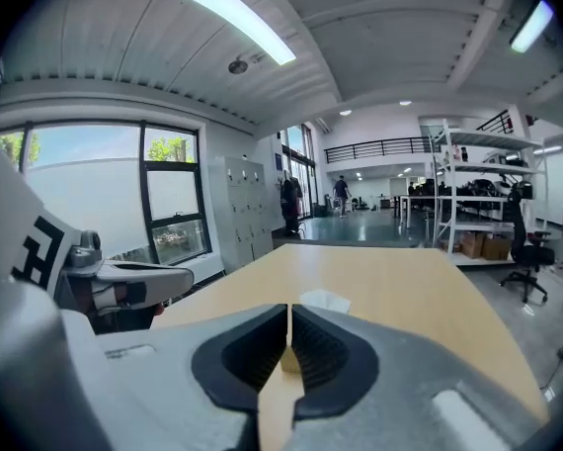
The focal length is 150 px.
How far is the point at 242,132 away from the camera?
8.751 ft

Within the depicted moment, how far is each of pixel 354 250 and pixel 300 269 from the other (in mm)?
361

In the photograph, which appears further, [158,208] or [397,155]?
[397,155]

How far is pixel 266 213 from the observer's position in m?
2.666

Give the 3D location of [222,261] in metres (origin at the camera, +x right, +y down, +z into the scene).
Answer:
(-0.985, 0.597, 2.386)

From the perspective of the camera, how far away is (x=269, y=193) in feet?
11.248

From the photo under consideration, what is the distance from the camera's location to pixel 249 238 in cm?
232.3

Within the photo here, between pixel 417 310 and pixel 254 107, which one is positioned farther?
pixel 254 107

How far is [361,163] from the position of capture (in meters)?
4.055

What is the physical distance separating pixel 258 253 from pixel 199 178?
5.197 ft

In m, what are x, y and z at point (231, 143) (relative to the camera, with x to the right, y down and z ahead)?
(-0.914, -1.476, 2.481)

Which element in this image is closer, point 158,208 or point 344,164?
point 158,208

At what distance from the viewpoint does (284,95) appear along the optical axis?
1962 millimetres

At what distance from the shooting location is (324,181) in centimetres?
480.4

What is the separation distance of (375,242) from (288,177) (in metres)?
2.137

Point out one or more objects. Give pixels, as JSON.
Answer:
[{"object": "tissue", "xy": [325, 300]}, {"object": "box", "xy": [289, 363]}]

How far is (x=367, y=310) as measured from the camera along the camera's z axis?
13.39 inches

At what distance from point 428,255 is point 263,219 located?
2316 mm
